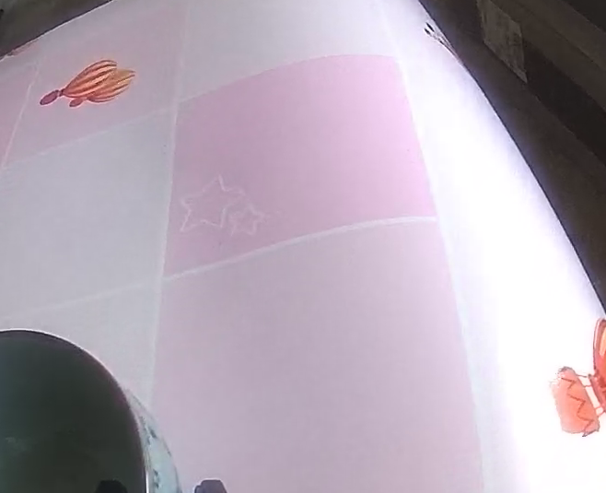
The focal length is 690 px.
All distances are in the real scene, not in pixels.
Between point (x=453, y=2) and point (x=60, y=107), the distance is 701mm.
Point (x=364, y=136) appears at a camera distance of 255mm.
The Euclidean distance from point (x=380, y=168) to point (x=364, y=136) measures 18mm.
Relative to the camera, point (x=453, y=2) sits at a depth of 895mm.
The camera sees point (x=342, y=429) at a depth of 186mm.
Relative to the camera, point (x=588, y=299) sits at a depth of 226mm.
The estimated depth of point (x=380, y=168) from the camera is 243mm.
